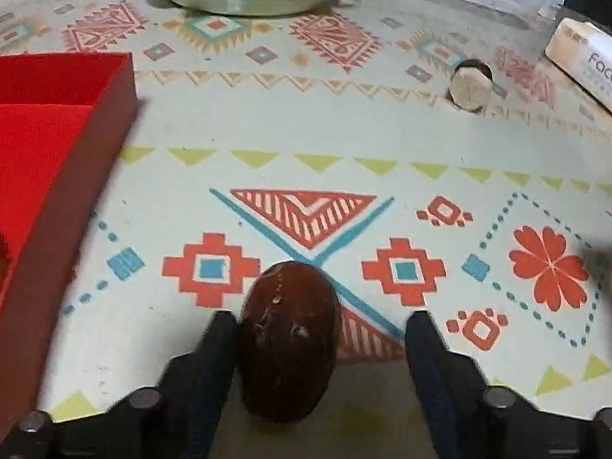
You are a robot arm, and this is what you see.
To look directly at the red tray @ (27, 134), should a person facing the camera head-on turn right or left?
right
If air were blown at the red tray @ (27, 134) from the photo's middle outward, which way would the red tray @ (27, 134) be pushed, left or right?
left
